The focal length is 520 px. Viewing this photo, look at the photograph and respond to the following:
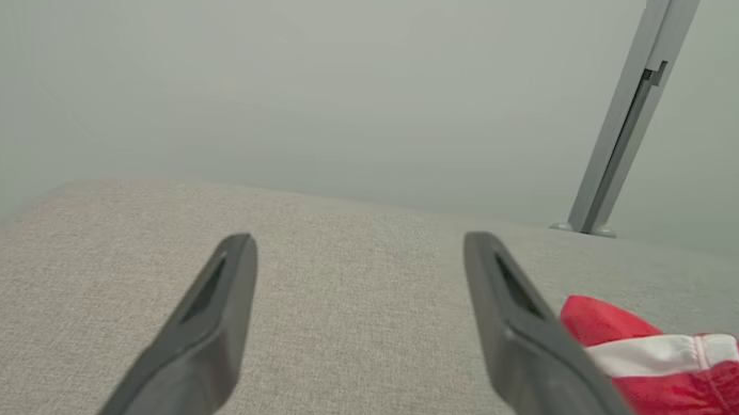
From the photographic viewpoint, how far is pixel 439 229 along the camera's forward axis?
477 mm

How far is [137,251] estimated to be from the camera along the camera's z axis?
38.9cm

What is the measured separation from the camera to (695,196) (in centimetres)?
79.2

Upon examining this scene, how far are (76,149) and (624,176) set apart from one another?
839 mm

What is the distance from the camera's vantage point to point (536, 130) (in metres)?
0.751

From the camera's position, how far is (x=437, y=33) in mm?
698

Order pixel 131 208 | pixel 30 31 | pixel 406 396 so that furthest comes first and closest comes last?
pixel 30 31
pixel 131 208
pixel 406 396

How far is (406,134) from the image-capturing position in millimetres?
764

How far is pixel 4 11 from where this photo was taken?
0.711 metres

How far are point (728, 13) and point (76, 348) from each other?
2.659ft

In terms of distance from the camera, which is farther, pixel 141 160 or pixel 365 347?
pixel 141 160

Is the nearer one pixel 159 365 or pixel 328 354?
pixel 159 365

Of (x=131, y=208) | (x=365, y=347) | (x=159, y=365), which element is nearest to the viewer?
(x=159, y=365)

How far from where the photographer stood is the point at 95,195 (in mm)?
485

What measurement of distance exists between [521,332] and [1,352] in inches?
12.70

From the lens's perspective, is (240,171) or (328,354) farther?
(240,171)

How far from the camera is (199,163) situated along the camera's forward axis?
2.638ft

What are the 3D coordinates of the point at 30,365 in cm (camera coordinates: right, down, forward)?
(-18.7, 8.7, 28.5)

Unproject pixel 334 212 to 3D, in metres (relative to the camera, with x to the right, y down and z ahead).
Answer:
(-0.032, 0.005, 0.489)

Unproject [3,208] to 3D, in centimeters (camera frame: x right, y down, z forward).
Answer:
(-60.9, 0.2, 86.4)

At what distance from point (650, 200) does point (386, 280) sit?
1.949 feet

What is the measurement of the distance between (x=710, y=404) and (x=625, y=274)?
0.791ft

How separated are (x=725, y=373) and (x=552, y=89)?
22.45 inches
